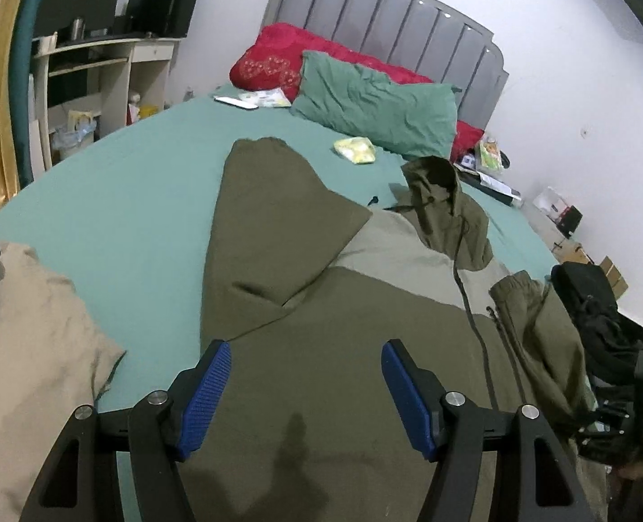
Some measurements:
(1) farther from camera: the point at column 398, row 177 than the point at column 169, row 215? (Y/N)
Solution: Y
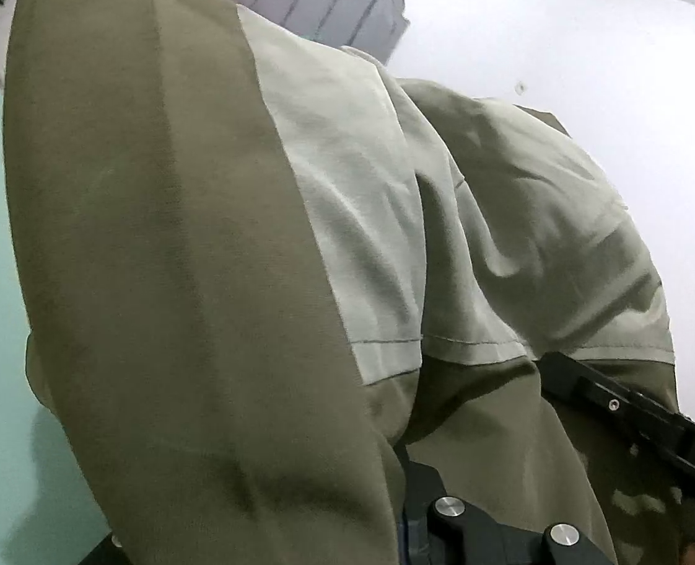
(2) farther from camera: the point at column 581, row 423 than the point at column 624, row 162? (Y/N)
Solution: N
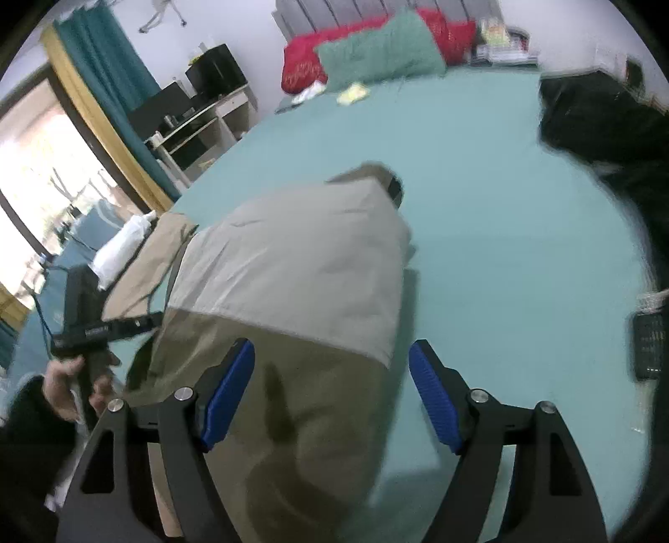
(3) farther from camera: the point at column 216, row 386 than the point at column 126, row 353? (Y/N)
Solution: N
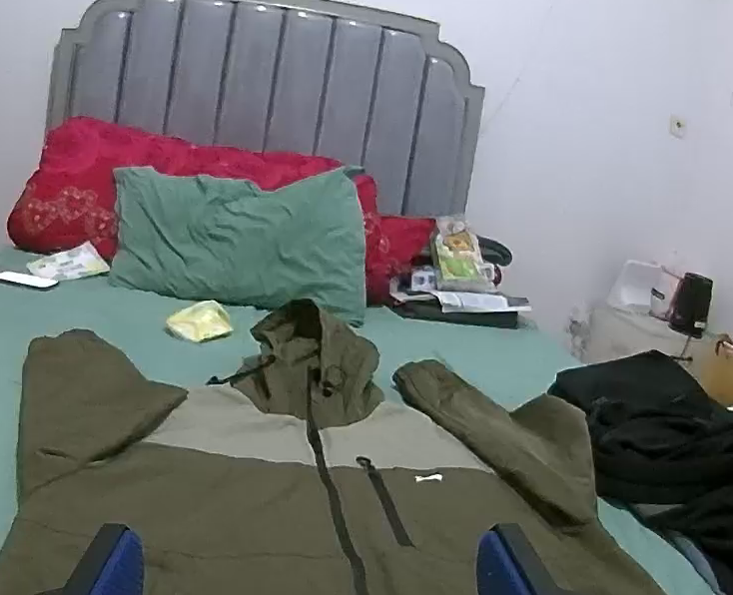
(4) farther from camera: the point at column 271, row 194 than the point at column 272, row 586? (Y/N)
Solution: Y
